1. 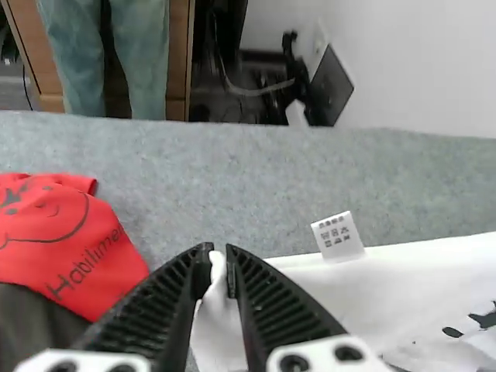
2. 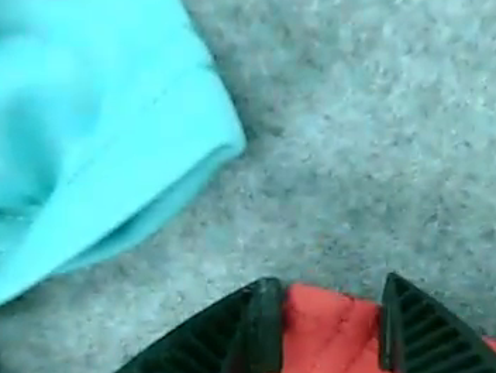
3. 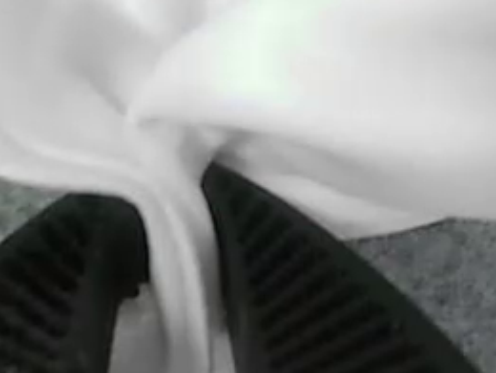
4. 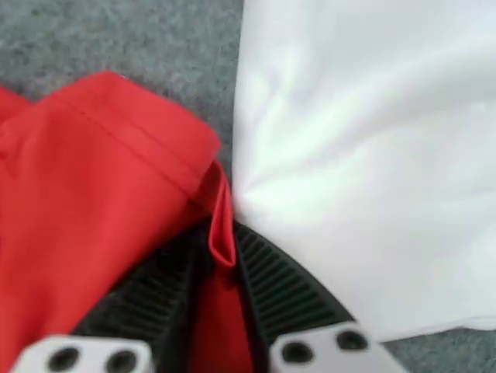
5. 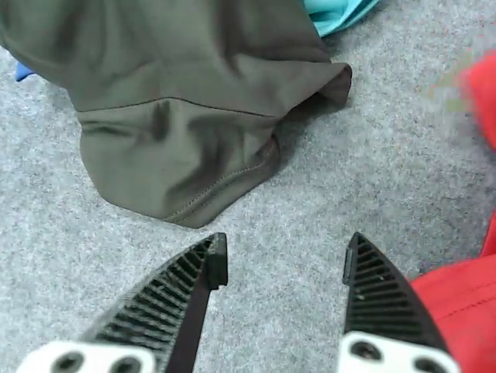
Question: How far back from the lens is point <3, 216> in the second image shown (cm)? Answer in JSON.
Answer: {"answer_cm": 11.6}

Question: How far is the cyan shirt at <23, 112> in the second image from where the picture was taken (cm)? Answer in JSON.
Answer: {"answer_cm": 10.8}

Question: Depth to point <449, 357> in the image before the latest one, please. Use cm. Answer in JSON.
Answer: {"answer_cm": 15.0}

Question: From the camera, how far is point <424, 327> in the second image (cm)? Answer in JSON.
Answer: {"answer_cm": 10.6}

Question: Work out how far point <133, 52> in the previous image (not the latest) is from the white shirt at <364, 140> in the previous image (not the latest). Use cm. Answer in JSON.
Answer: {"answer_cm": 8.7}

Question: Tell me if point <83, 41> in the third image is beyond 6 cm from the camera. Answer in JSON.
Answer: {"answer": true}

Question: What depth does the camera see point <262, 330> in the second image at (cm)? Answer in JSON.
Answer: {"answer_cm": 11.5}

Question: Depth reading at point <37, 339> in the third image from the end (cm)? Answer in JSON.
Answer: {"answer_cm": 9.4}

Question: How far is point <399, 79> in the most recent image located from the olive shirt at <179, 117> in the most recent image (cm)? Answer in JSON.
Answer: {"answer_cm": 12.8}

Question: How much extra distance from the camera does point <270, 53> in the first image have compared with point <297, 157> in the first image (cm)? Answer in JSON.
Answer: {"answer_cm": 118.3}

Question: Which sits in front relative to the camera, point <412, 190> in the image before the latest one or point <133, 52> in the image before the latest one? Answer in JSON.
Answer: {"answer": "point <133, 52> in the image before the latest one"}

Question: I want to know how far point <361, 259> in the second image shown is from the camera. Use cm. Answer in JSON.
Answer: {"answer_cm": 12.3}

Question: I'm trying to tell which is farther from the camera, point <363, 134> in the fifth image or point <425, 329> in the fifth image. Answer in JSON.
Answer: {"answer": "point <363, 134> in the fifth image"}

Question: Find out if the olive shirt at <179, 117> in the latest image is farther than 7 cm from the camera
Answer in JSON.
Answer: {"answer": true}

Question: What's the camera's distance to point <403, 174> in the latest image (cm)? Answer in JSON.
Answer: {"answer_cm": 20.1}

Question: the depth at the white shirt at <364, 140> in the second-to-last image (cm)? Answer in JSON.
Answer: {"answer_cm": 13.2}

